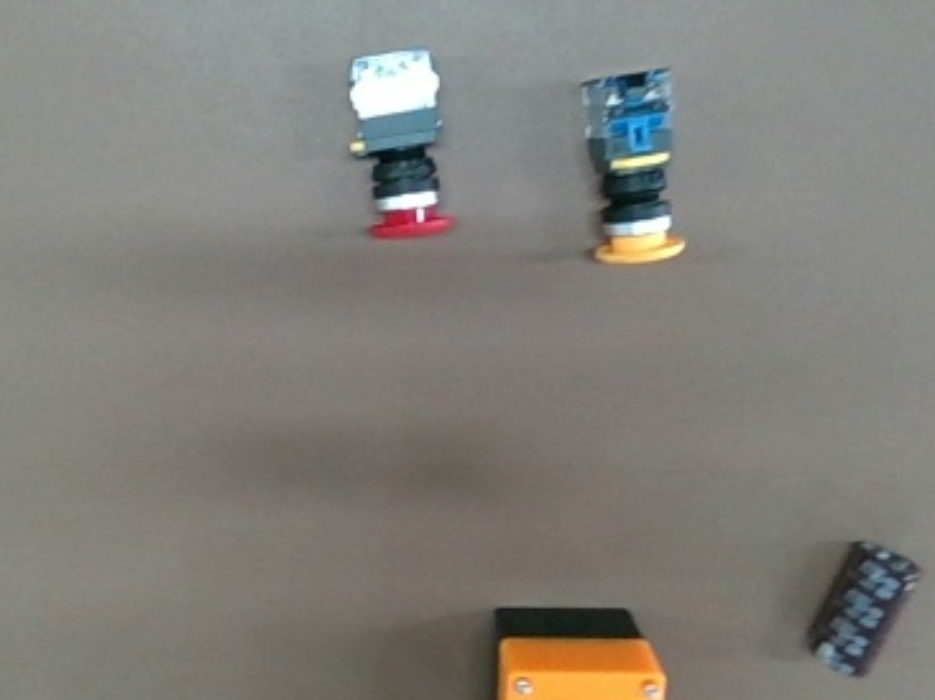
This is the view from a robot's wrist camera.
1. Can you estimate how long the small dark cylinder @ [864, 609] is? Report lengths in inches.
2.5 in.
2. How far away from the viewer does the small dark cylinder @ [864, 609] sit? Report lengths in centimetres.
48.1 cm.
